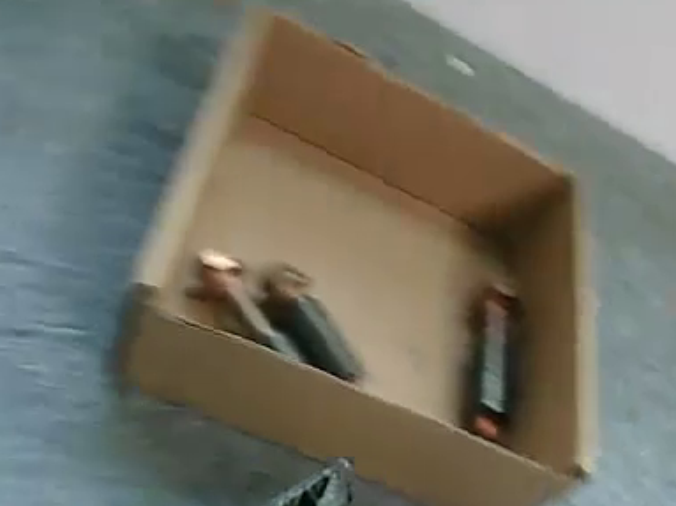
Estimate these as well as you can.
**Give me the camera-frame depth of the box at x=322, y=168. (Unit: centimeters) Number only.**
34.3

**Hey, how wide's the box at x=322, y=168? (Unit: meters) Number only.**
0.155

